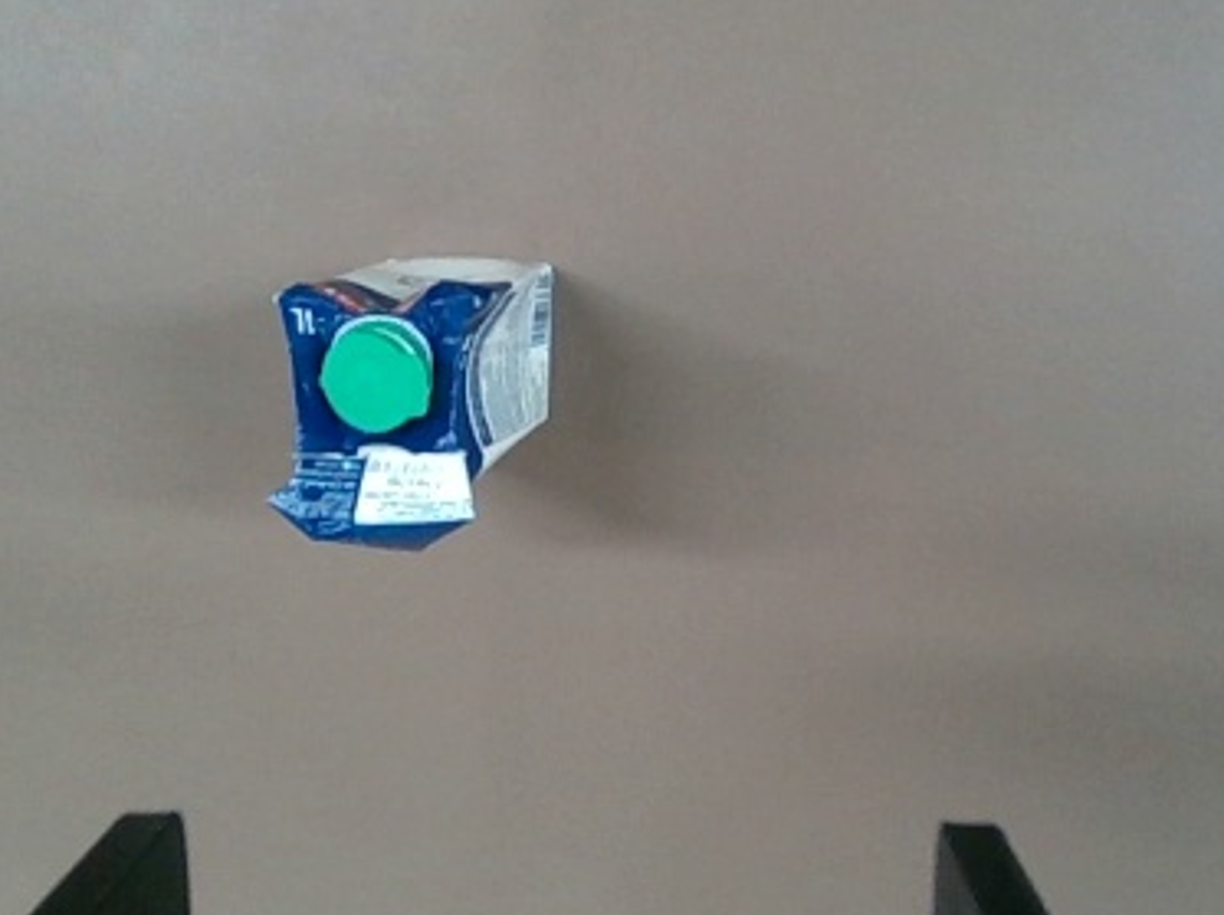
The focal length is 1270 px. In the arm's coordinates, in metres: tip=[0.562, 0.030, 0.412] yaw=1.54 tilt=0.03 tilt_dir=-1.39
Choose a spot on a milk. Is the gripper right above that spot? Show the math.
Milk: pixel (395, 405)
Spot straight below the gripper: (650, 412)
Offset right in the picture ≈ -0.068 m
Offset up in the picture ≈ 0.032 m
Picture right, in the arm's axes = (cos(yaw), sin(yaw)) = (cos(1.54), sin(1.54)) = (0.031, 1.000)
Picture up, in the arm's axes = (-sin(yaw), cos(yaw)) = (-1.000, 0.031)
Move = offset right × picture right + offset up × picture up = -0.068 × (0.031, 1.000) + 0.032 × (-1.000, 0.031) = (-0.034, -0.067) m
Goal = tip + move = (0.562, 0.030) + (-0.034, -0.067) = (0.528, -0.037) m
Distance to move = √((-0.034)² + (-0.067)²) = 0.075 m
Lined up (within 0.02 m)? 0.075 ≥ 0.02, so no
